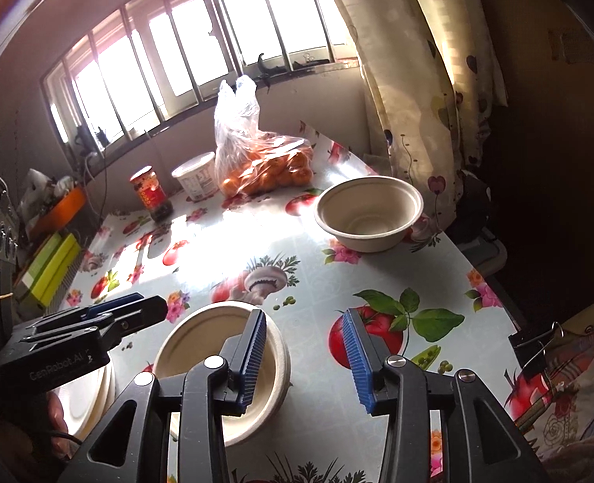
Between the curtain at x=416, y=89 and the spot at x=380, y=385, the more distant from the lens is the curtain at x=416, y=89.
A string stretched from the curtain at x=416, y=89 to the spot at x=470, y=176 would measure 35.0 centimetres.
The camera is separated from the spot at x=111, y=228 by 59.7 centimetres.
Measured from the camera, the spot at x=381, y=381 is 6.8 centimetres away.
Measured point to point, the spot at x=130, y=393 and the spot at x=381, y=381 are 8.6 centimetres apart.
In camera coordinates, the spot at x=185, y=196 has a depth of 61.7 centimetres.
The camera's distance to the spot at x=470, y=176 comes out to 56.0 centimetres.
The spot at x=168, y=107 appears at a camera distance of 62.2 centimetres.
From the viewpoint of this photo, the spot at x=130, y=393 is 5.3 centimetres away.
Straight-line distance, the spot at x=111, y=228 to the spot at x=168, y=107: 43.4 centimetres.
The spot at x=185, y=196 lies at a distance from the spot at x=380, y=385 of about 67.0 centimetres.
